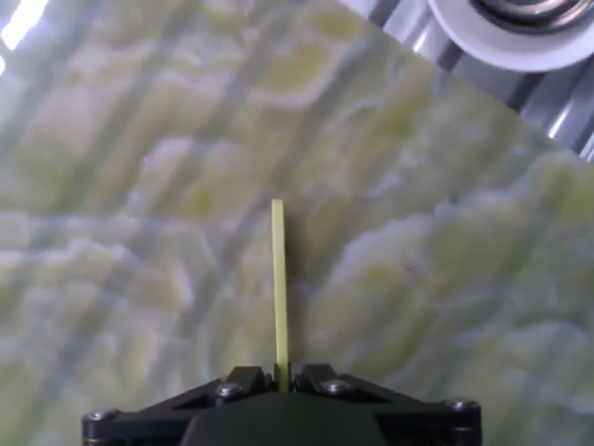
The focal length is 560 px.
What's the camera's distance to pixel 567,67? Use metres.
~0.276 metres
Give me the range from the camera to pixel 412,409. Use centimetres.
~12.2 centimetres
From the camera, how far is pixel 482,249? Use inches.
~10.7 inches
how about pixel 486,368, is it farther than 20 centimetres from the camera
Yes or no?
yes
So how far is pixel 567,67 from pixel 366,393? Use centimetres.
~21.4 centimetres
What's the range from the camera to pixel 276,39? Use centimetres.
~26.7 centimetres
